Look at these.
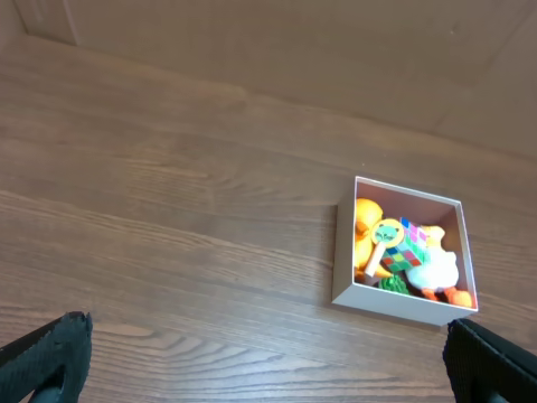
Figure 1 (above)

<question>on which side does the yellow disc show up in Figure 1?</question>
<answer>right</answer>
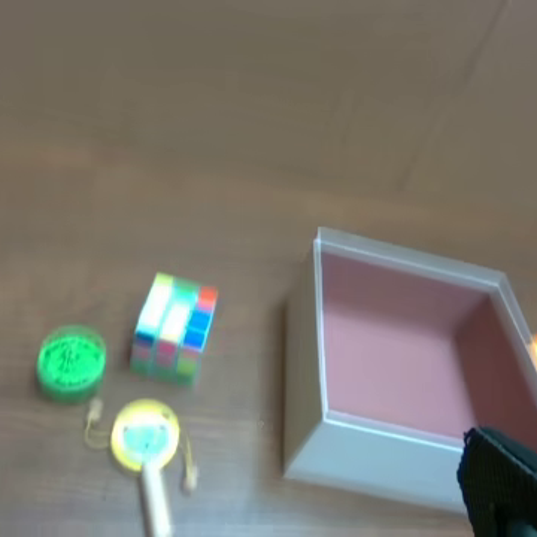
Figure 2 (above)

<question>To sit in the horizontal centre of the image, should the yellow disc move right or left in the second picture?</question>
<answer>right</answer>
